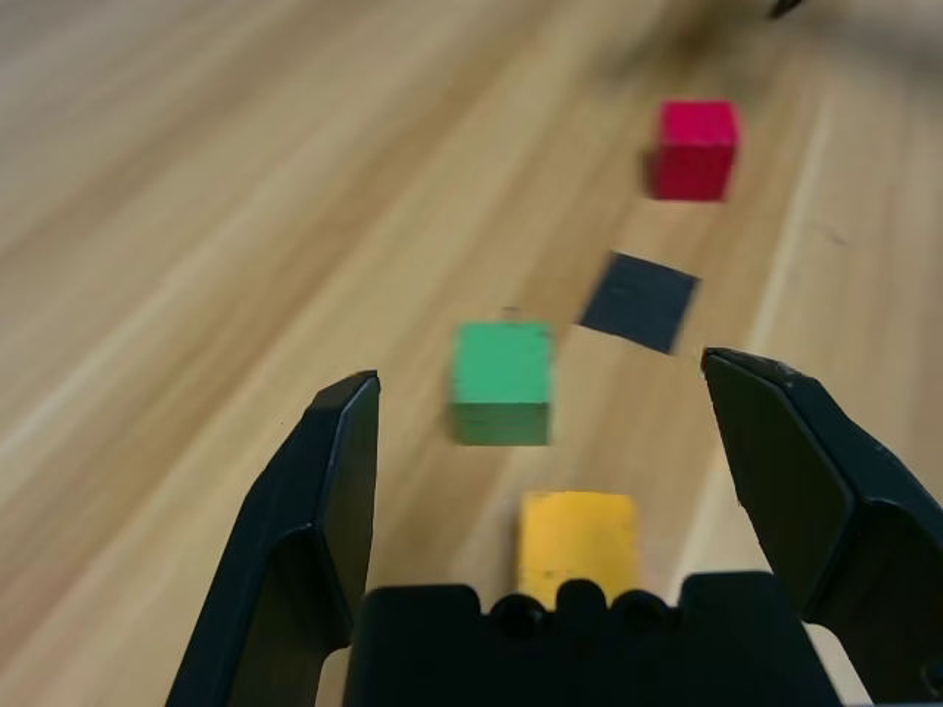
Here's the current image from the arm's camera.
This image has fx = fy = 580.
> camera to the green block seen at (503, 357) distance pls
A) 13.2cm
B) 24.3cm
B
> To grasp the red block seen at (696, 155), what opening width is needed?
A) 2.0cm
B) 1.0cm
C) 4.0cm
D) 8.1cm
C
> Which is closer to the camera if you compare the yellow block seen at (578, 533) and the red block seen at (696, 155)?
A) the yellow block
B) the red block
A
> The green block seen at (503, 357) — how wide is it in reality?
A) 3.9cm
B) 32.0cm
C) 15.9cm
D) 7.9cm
A
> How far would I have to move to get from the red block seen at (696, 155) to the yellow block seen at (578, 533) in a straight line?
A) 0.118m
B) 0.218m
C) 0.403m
B
